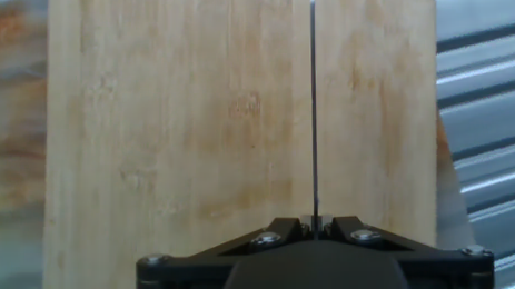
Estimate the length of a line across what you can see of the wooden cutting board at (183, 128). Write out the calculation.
Actual size ≈ 23.3 cm
Edges: (48, 128), (435, 128)
Size in pixels = 435 - 48 = 387 px
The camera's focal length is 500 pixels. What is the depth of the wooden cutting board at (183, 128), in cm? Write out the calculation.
Distance = focal length · actual size / size in pixels = 500 · 23.3 / 387 = 30.1 cm
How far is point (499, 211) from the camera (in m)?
0.371
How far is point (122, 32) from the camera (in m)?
0.286
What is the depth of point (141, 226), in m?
0.289
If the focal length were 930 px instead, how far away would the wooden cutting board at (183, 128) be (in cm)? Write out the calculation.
Distance = focal length · actual size / size in pixels = 930 · 23.3 / 387 = 56.0 cm
